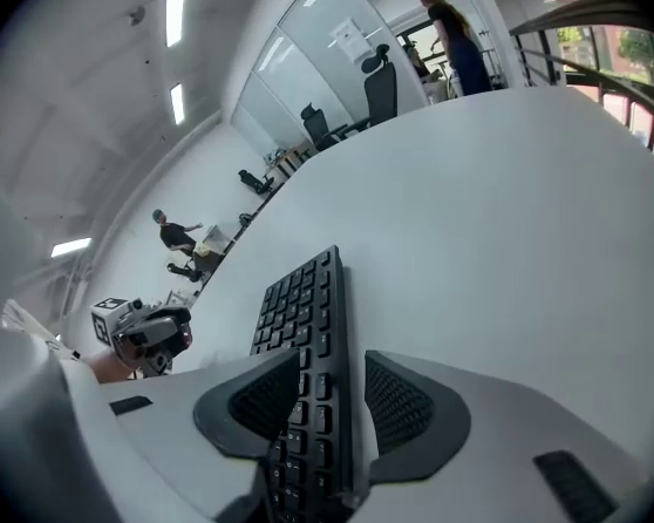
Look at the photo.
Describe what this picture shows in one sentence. A gripper with two dark padded fingers is held over a keyboard on a white table, in a bright office-like room with people and chairs in the background.
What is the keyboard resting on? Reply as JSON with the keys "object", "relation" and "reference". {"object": "keyboard", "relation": "on", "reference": "table"}
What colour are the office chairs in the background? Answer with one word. Black
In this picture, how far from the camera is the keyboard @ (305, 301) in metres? 0.19
